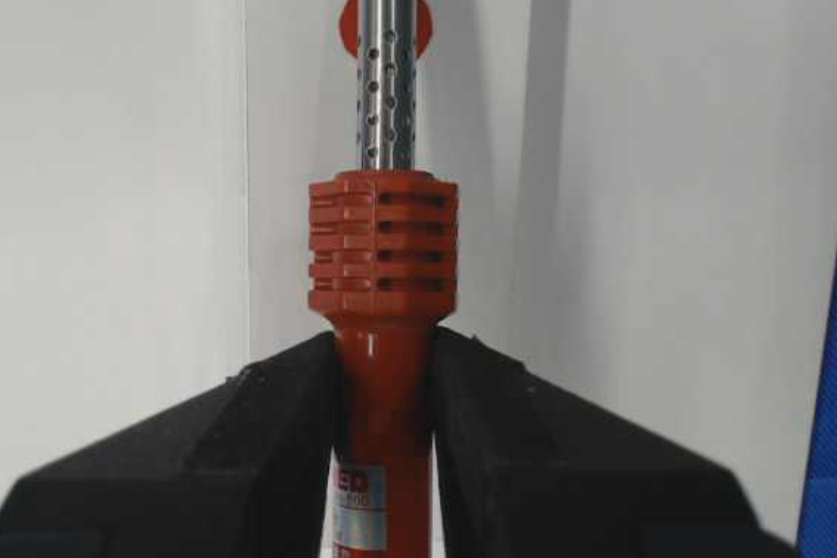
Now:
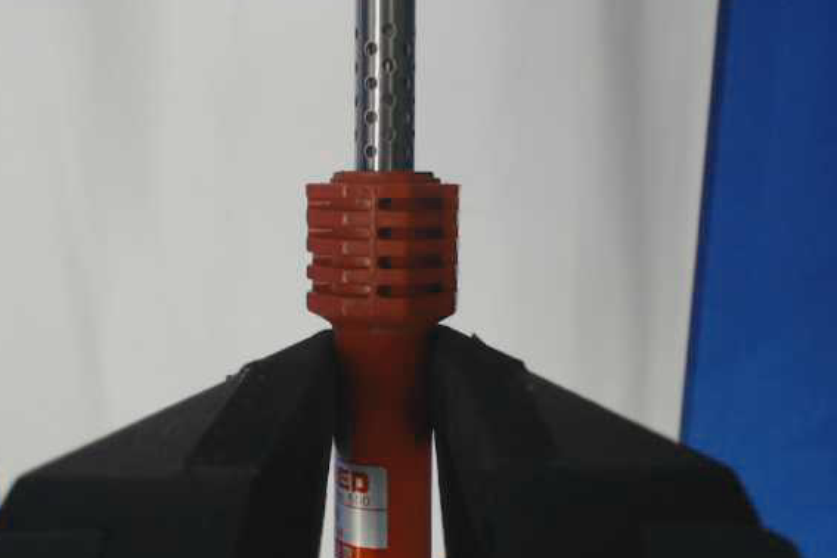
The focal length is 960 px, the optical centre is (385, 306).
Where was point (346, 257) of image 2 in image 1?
moved
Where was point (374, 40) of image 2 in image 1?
moved
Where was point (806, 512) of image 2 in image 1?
out of view
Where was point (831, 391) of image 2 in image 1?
out of view
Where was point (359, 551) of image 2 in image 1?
moved
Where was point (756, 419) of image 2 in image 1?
out of view
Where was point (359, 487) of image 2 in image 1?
moved
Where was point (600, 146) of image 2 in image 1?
out of view
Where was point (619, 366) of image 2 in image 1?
out of view
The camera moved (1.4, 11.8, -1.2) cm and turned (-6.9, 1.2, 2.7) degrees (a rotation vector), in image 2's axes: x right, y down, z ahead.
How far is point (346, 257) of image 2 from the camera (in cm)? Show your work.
Same point in image 1: it moved, so can't triangulate
Estimated depth ≈ 14.8 cm
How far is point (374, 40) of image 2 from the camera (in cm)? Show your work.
Same point in image 1: it moved, so can't triangulate
Estimated depth ≈ 14.8 cm
